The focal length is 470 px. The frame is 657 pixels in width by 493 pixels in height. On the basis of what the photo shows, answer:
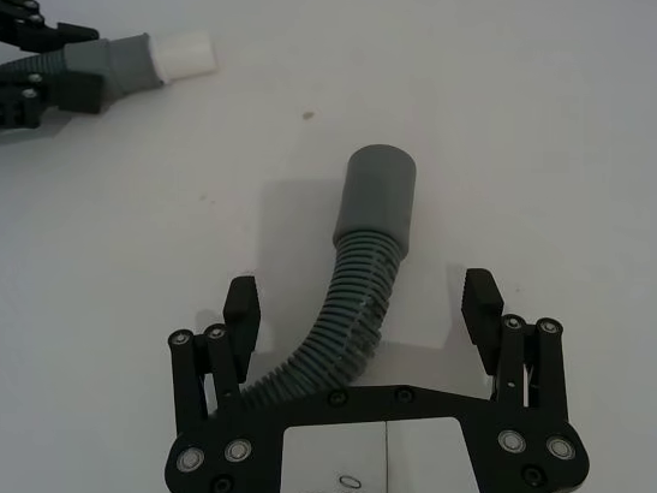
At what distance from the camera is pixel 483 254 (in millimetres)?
171

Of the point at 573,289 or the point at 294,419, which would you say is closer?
the point at 294,419

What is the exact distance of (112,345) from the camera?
0.16 meters

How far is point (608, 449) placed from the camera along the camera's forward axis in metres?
0.14

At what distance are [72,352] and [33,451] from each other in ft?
0.10

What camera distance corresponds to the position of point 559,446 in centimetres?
10.4

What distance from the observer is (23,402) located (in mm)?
157

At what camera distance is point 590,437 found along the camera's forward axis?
141 millimetres

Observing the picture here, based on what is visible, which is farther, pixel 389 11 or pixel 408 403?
pixel 389 11

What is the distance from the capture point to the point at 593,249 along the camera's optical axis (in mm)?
169

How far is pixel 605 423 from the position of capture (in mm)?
143

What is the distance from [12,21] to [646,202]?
27.5 cm

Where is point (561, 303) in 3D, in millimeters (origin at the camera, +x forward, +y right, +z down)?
(161, 81, 20)

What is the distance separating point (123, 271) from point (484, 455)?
0.14 m

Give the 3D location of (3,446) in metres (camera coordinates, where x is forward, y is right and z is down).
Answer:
(0.151, -0.102, 0.063)

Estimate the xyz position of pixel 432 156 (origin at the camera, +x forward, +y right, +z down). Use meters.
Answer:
(0.191, 0.043, -0.037)

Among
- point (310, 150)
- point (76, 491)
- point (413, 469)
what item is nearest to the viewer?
point (413, 469)

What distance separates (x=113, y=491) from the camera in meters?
0.14

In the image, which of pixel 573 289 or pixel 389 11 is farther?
pixel 389 11

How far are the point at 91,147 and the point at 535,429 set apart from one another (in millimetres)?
197

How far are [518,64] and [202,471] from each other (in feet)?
0.68

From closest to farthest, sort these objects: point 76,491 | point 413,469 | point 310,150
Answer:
point 413,469
point 76,491
point 310,150

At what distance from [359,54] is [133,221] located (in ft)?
0.41
